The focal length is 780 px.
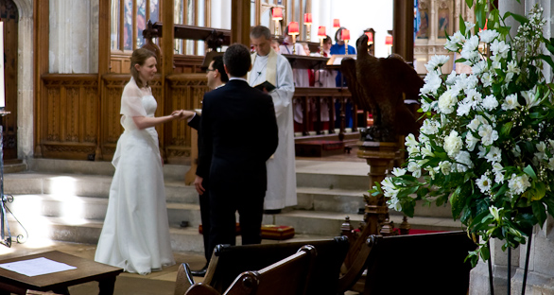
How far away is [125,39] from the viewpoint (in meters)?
11.4

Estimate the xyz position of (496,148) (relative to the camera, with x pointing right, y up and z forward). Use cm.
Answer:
(68, 0, 240)

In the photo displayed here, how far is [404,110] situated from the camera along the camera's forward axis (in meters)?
4.62

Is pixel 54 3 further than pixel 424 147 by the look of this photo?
Yes

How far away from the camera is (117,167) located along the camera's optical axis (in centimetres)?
563

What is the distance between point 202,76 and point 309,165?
1.39 meters

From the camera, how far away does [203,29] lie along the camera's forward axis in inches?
350

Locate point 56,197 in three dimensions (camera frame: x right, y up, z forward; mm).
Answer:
(-2134, -479, 7525)

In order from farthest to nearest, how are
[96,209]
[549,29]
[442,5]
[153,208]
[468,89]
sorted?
[442,5]
[96,209]
[153,208]
[549,29]
[468,89]

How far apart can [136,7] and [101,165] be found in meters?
4.11

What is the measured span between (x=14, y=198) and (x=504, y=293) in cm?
545

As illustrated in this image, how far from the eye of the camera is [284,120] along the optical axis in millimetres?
6422

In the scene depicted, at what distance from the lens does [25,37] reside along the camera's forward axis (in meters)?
8.73

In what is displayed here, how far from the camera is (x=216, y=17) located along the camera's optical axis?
529 inches

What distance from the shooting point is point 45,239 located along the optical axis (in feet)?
22.5

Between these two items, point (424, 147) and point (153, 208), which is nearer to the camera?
point (424, 147)

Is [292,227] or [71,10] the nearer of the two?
[292,227]

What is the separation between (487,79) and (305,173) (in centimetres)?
464

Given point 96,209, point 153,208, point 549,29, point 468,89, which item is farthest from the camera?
point 96,209

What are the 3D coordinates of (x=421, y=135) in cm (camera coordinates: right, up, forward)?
(49, 4, 263)

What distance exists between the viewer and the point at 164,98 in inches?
313

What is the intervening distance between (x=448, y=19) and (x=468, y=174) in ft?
46.2

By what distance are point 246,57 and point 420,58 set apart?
12136mm
